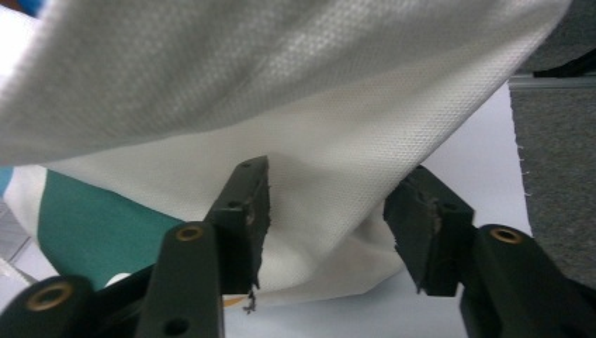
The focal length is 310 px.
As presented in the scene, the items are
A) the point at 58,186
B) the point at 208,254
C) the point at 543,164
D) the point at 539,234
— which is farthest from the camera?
the point at 543,164

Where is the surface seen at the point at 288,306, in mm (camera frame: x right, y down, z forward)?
(-6, 92, 204)

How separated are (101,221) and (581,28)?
163.7 cm

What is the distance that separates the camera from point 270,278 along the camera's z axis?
0.139 metres

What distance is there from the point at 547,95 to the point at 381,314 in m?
1.184

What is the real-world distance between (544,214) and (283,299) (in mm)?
890

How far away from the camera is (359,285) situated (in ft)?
0.576

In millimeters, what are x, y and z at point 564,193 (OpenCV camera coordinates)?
(708, 66, 804)

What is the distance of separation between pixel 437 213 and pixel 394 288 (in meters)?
0.142

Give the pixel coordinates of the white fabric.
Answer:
(338, 185)

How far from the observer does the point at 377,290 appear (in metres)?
0.196

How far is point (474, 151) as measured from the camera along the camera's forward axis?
0.236 m

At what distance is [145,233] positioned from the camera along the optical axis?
14.8 cm

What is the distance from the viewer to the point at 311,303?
0.201 metres

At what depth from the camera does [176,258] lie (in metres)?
0.060

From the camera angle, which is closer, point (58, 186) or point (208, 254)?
point (208, 254)

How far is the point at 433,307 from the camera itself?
18.2 centimetres

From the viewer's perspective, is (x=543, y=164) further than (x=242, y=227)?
Yes
